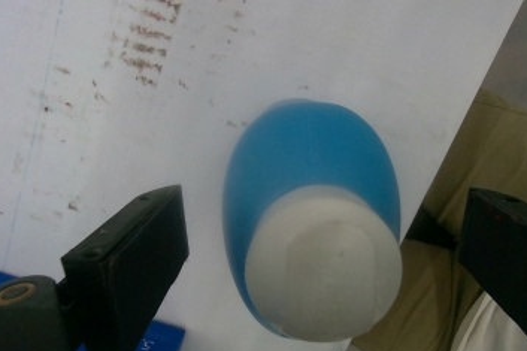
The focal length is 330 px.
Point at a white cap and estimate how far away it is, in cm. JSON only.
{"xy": [323, 262], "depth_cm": 5.9}
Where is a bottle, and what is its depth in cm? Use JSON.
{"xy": [312, 194], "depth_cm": 6.8}
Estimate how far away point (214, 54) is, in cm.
23.2
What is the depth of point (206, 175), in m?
0.251
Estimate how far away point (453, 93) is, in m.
0.243
